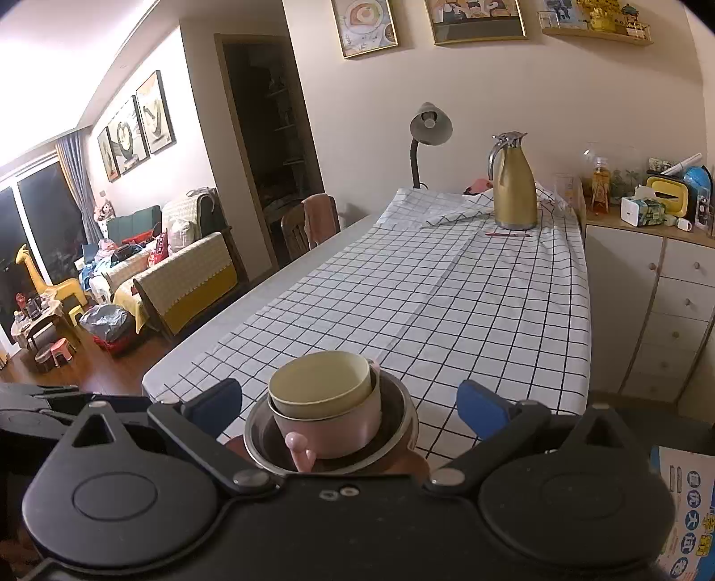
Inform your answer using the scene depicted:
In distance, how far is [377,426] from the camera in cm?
34.5

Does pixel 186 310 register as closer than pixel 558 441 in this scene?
No

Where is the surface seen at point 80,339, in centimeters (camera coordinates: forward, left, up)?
(266.2, 289.1, -37.7)

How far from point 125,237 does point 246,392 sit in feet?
12.195

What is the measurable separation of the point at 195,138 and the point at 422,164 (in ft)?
6.010

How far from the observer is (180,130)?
219.4cm

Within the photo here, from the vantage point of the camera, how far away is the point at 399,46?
113.1cm

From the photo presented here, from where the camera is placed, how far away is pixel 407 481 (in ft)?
0.185

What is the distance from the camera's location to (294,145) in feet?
11.273

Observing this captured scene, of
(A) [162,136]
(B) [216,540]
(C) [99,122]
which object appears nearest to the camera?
(B) [216,540]

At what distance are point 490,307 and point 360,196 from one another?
1245mm

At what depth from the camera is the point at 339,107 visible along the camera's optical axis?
4.800 ft

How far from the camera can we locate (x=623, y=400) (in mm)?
1027

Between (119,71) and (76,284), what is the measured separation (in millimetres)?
2811

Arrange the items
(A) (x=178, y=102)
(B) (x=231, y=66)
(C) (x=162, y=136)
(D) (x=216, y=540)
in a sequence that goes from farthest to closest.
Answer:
(B) (x=231, y=66) > (C) (x=162, y=136) > (A) (x=178, y=102) > (D) (x=216, y=540)

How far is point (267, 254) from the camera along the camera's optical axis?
2.862 meters

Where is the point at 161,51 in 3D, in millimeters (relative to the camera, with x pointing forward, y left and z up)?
(1820, 1586, 2116)

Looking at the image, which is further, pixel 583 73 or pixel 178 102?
pixel 178 102

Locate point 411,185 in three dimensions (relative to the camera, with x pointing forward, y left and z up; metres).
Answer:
(1.503, -0.286, 0.570)

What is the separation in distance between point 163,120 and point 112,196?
7.151ft

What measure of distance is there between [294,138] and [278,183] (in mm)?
634

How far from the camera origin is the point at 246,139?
3191 mm

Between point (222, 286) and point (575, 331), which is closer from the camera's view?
point (575, 331)
